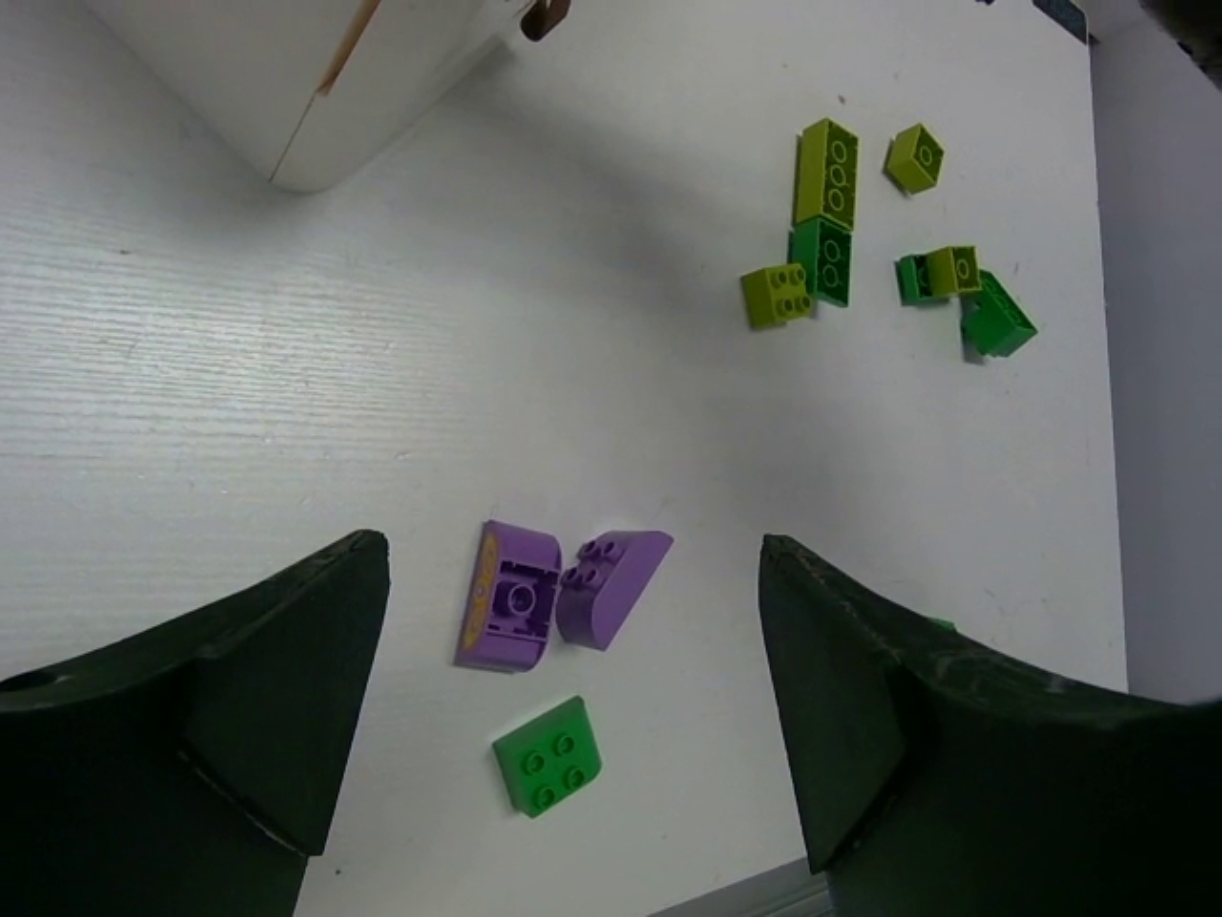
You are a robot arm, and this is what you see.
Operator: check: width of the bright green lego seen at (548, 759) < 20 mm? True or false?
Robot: false
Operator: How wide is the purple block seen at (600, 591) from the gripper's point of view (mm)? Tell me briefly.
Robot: 33 mm or so.
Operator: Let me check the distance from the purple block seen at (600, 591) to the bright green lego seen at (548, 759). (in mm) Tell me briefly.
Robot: Best guess: 76 mm.
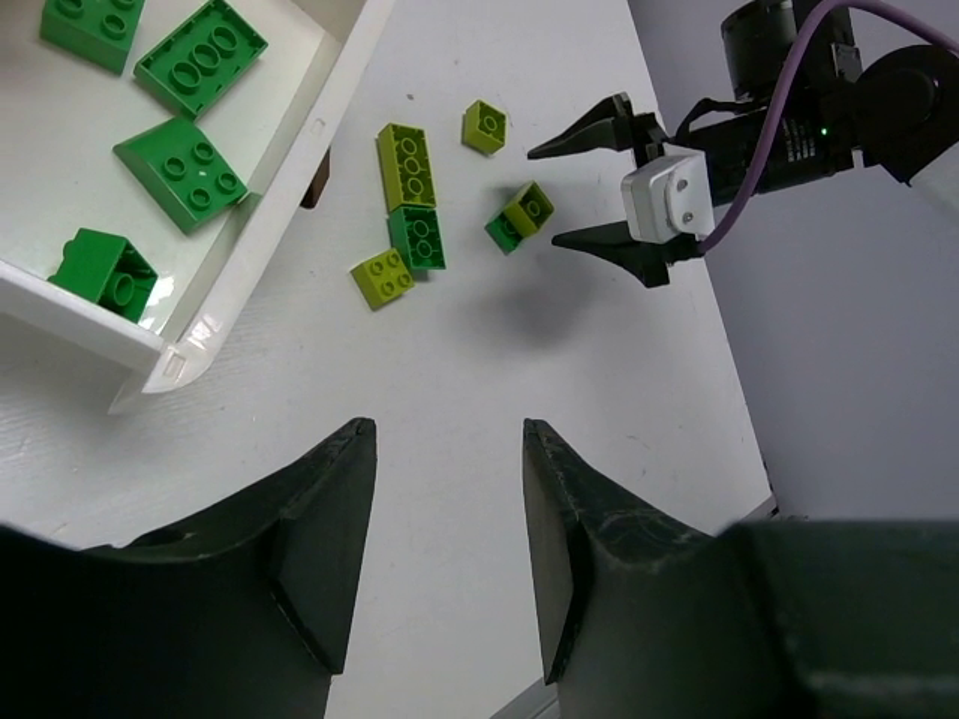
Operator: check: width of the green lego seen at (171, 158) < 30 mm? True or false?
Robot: false
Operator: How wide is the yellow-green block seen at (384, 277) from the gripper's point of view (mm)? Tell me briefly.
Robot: 35 mm or so.
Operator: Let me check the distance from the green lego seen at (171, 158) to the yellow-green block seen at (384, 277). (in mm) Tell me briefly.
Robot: Best guess: 178 mm.
